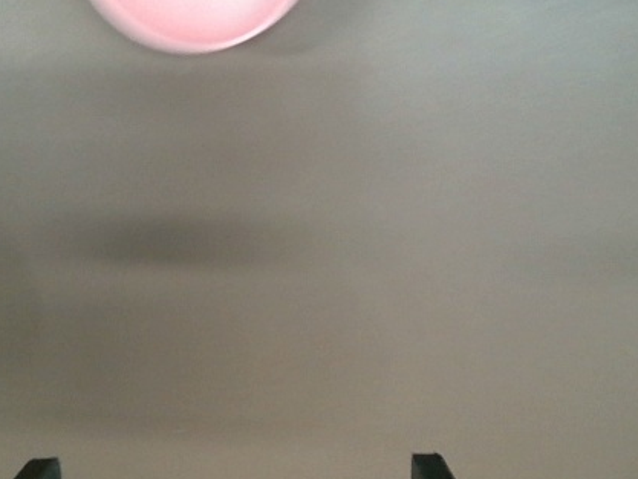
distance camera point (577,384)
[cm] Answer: 44.4 cm
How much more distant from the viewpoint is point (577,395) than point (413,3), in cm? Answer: 8.0 cm
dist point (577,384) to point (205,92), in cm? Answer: 33.7 cm
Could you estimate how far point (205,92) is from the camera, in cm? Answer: 38.4 cm
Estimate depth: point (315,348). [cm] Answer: 43.9 cm
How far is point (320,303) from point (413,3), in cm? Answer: 20.8 cm
